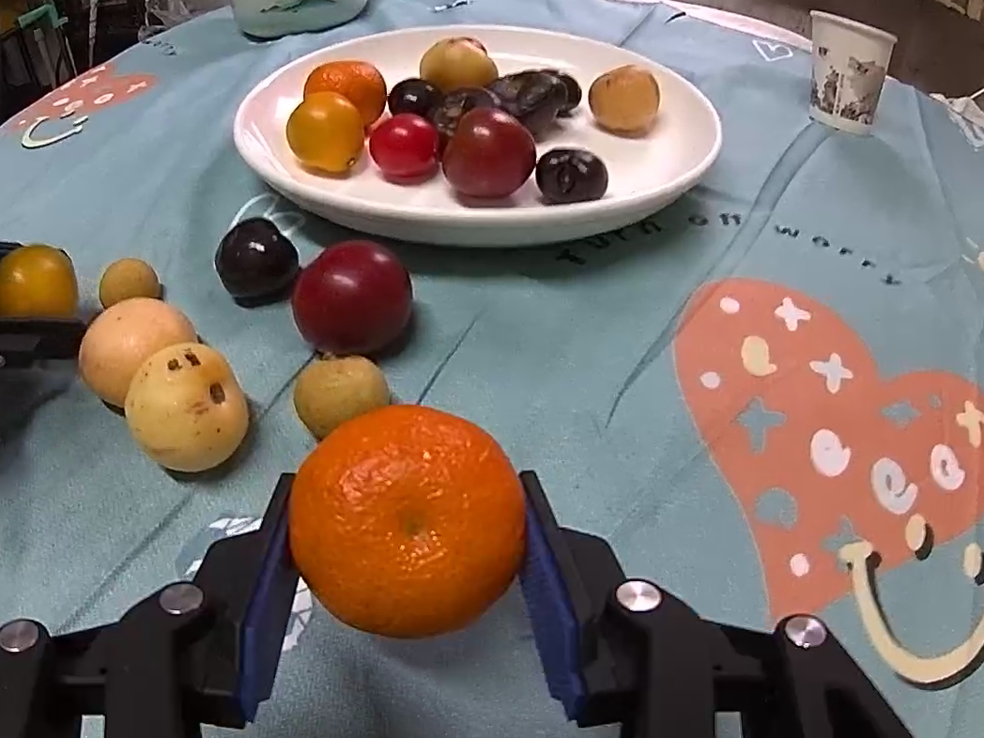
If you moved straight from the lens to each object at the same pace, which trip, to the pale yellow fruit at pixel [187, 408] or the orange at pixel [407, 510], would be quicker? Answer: the orange
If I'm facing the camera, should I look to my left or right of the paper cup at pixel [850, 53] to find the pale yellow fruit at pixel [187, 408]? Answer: right
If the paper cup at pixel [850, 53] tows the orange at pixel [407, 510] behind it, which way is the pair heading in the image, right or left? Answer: right
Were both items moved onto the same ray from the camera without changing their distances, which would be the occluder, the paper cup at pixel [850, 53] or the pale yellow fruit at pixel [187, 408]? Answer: the pale yellow fruit
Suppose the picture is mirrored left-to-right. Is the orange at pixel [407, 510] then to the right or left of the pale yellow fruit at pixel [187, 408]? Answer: left
